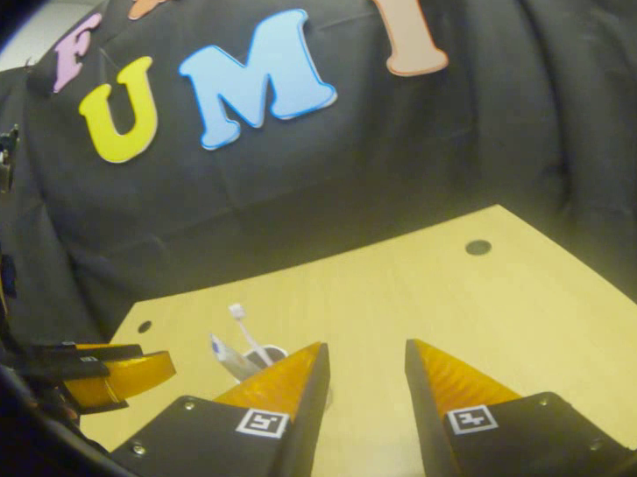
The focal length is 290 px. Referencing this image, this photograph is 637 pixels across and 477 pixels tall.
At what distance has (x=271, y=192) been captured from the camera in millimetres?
642

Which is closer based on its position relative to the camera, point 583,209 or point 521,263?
point 521,263

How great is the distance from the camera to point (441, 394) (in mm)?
85

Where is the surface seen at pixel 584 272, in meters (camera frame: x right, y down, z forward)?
(0.429, 0.076, 0.304)

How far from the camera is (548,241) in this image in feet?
1.36

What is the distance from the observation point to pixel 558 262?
357mm

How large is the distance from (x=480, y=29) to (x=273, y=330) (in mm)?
890

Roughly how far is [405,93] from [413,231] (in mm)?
396

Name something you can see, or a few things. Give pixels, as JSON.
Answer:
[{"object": "toothpaste tube", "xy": [230, 356]}, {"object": "cup", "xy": [271, 351]}]

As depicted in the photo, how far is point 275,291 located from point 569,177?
0.79 meters

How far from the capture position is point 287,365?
0.408 feet

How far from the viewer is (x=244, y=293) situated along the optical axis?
0.64 meters

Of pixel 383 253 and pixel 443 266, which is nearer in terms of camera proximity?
pixel 443 266

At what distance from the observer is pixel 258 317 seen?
1.781 ft

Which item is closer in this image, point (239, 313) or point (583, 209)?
point (239, 313)

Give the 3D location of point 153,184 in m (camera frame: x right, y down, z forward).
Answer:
(-0.442, -0.149, 0.639)

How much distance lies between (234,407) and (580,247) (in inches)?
32.73

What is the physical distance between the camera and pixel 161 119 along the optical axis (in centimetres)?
55.9
